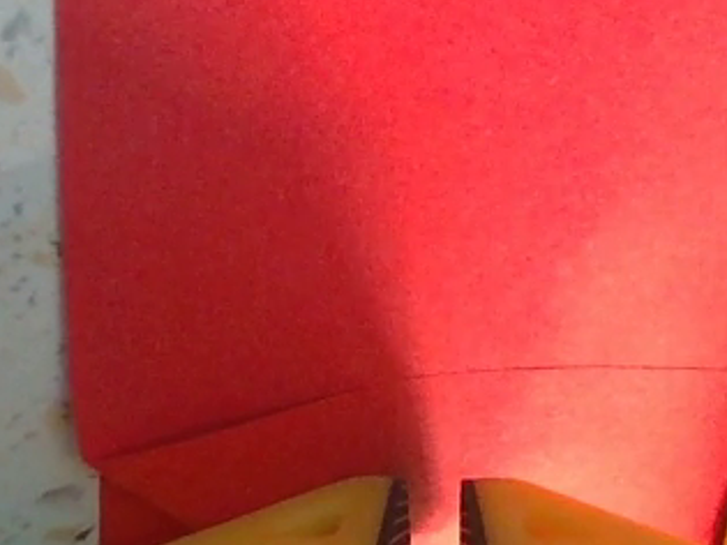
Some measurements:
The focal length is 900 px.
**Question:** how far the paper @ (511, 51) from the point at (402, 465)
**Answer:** It's about 4.2 centimeters.

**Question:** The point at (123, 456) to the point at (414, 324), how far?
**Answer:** ~2.8 centimeters

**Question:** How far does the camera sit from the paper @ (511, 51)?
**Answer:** It's roughly 8.0 centimeters from the lens.

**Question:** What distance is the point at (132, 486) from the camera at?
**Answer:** Roughly 7.5 centimeters.

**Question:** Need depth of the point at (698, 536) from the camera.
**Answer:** It's roughly 11.6 centimeters from the lens.

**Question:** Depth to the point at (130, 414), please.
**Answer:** Close to 7.3 centimeters.

